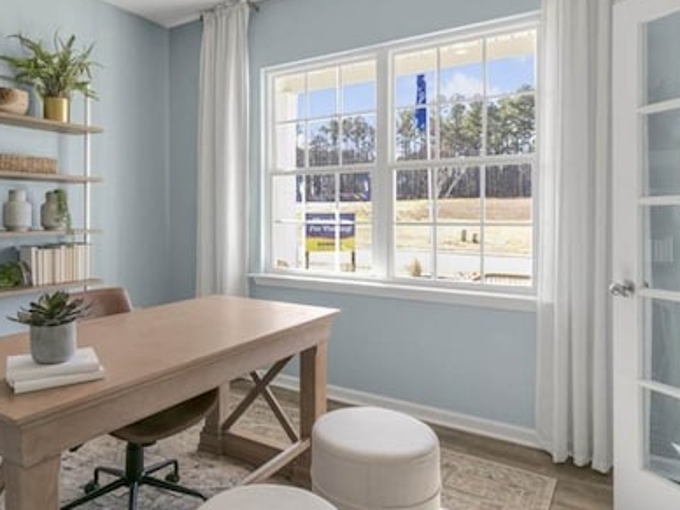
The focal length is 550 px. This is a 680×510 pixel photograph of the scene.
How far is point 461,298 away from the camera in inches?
130

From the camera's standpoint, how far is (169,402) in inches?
60.0

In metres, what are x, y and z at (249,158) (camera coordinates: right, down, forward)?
(-0.67, -0.70, 4.01)

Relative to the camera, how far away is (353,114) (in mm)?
3758

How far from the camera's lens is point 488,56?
11.0ft

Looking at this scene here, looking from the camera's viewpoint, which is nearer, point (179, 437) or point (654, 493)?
point (654, 493)

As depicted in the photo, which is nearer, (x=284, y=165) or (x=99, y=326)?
(x=99, y=326)

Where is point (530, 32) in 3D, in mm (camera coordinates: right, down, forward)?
(1007, -1206, 3255)

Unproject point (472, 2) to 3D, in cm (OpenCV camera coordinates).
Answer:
(71, -140, 328)

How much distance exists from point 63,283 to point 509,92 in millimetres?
2871

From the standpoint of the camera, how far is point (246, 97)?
395 centimetres

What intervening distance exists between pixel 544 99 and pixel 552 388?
4.83 ft

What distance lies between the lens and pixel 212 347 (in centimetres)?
174

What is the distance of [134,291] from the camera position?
4.07m

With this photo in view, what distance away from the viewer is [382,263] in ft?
11.9

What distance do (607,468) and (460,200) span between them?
5.16ft

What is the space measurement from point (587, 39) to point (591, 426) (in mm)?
1870

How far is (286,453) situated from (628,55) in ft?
6.92

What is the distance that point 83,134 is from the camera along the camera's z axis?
139 inches

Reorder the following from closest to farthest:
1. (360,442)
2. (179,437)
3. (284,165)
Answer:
(360,442)
(179,437)
(284,165)

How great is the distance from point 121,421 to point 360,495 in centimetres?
78

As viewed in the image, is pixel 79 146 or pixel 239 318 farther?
pixel 79 146

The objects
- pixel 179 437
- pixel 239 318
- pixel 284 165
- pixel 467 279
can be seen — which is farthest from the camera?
pixel 284 165
